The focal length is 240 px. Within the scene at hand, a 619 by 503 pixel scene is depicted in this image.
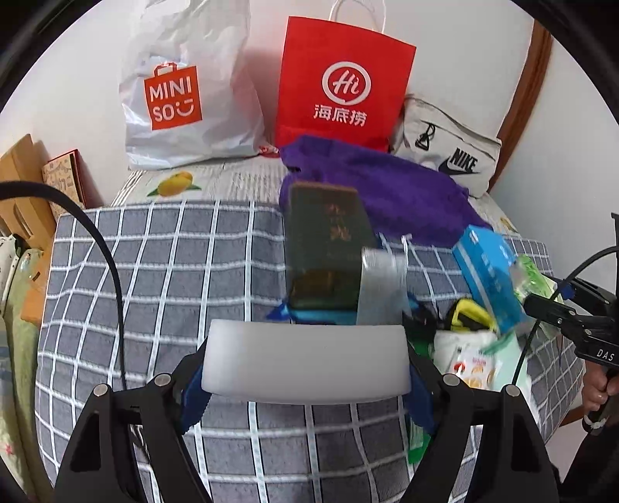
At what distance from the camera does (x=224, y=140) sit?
324 mm

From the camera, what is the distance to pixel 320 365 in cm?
8.3

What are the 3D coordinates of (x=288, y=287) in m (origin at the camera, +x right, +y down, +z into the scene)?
(-0.014, 0.016, 0.200)

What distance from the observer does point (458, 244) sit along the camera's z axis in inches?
11.72

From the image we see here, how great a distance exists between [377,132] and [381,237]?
0.243 meters

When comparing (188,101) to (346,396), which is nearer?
(346,396)

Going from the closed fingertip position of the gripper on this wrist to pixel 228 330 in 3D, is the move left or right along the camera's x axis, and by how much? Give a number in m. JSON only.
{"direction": "left", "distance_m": 0.029}

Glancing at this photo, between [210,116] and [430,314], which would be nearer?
[430,314]

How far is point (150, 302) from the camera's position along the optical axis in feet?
0.633

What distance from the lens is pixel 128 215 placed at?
0.232m

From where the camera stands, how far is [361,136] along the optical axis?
0.396m

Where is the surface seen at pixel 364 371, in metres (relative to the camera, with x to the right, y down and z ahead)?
(0.022, 0.039, 0.082)

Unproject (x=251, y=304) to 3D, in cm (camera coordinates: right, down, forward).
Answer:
(-4.8, 3.2, 20.8)

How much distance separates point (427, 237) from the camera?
30.2cm

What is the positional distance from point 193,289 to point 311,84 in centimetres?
37.2

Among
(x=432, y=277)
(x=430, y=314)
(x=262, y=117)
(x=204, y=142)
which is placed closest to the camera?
(x=430, y=314)

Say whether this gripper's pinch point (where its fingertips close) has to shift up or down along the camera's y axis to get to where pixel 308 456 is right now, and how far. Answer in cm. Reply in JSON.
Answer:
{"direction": "down", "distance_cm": 10.1}

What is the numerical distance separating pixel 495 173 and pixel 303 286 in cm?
85.0

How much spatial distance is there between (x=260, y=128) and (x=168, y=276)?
31.2cm

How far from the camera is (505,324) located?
0.200 m

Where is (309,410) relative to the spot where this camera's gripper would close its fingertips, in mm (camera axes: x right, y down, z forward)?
(3, 71, 25)

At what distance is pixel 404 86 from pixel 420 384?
466 mm

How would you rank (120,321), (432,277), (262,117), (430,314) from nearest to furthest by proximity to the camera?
(120,321) < (430,314) < (432,277) < (262,117)

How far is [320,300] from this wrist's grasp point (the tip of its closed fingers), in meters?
0.077

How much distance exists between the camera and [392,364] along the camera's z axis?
0.084 m

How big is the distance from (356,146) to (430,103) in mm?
205

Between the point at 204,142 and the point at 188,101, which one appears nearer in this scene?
the point at 188,101
